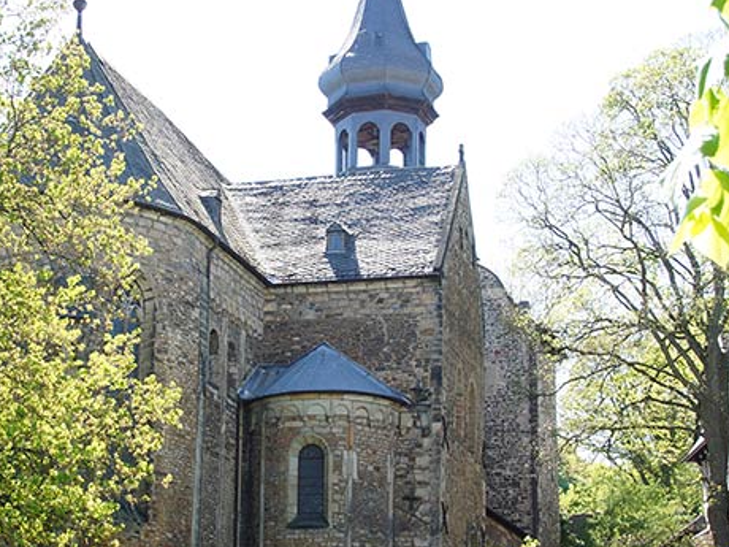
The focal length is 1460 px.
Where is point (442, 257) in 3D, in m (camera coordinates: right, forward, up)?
(1.78, 33.41, 0.36)

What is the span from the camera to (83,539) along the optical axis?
25686 mm

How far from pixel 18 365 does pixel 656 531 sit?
2727 cm

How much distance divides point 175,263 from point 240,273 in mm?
3501

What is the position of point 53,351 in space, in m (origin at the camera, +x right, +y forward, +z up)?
(-5.32, 24.80, -1.33)

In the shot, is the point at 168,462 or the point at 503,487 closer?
the point at 168,462

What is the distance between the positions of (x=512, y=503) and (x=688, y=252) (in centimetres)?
1789

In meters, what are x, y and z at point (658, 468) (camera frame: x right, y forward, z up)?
(9.97, 50.31, -6.63)

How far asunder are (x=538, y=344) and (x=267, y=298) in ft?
21.6

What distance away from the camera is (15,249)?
69.5ft

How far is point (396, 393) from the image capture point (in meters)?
31.9

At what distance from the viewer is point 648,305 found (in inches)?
1326

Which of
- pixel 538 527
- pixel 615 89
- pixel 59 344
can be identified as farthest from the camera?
pixel 538 527

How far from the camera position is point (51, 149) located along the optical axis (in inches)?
840

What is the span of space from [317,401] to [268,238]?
21.0ft

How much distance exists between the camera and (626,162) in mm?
33134

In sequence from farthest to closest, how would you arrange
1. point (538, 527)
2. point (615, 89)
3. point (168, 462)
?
1. point (538, 527)
2. point (615, 89)
3. point (168, 462)

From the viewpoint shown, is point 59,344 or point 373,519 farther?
point 373,519

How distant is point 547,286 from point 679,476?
2225 cm

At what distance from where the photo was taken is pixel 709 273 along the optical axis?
32.7 metres

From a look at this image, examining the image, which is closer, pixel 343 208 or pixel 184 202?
pixel 184 202

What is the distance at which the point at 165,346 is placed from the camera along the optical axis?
28.3 metres

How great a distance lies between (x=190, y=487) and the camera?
28593 mm
